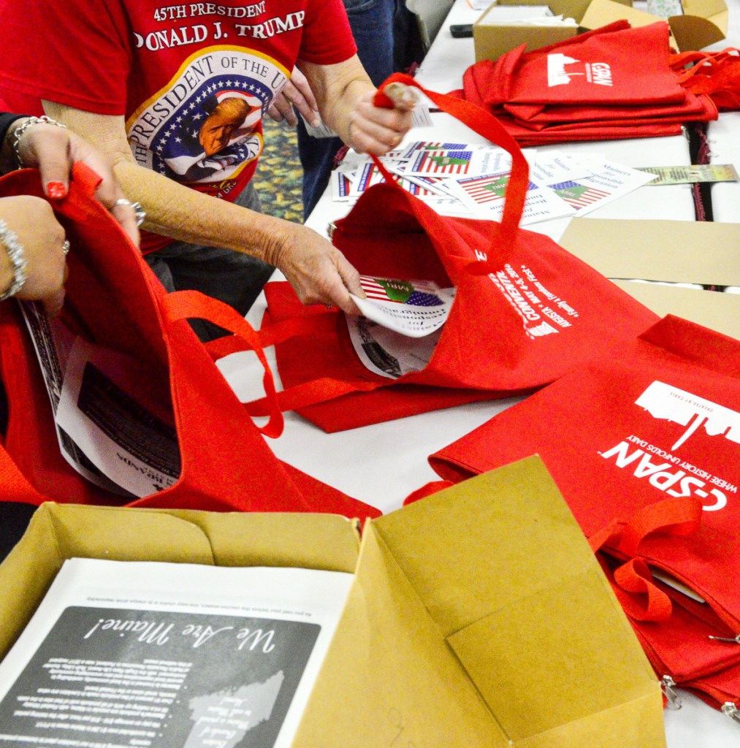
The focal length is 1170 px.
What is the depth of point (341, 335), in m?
1.261
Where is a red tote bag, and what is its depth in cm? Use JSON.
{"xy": [488, 311], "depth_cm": 119.8}
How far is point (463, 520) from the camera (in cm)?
83.8
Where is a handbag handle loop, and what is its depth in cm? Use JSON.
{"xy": [489, 134], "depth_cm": 115.7}
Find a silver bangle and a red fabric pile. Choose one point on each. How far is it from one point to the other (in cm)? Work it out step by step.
Silver bangle: at (23, 131), depth: about 111.1 cm
Red fabric pile: at (604, 86), depth: about 172.4 cm
Gap across the image: about 70.4 cm
Depth gap = 172.4 - 111.1 = 61.3 cm
Straight-line distance = sqrt(gap across the image^2 + depth gap^2) = sqrt(70.4^2 + 61.3^2) = 93.3 cm
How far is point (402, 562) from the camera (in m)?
0.849
